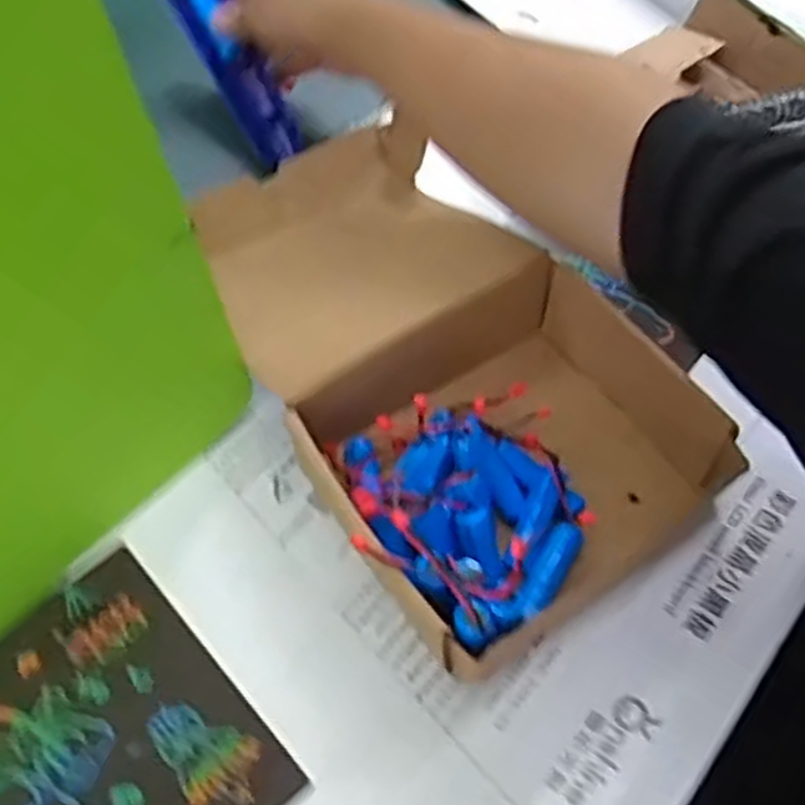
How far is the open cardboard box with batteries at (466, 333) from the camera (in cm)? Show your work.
Endpoints: (300, 155), (613, 589)
Real span ≈ 27.2 cm
Span in pixels = √((613 − 300)² + (589 − 155)²) = 535 px
Focal length ≈ 900 px
Distance = focal length × real span / span in pixels = 900 × 27.2 / 535 = 45.8 cm
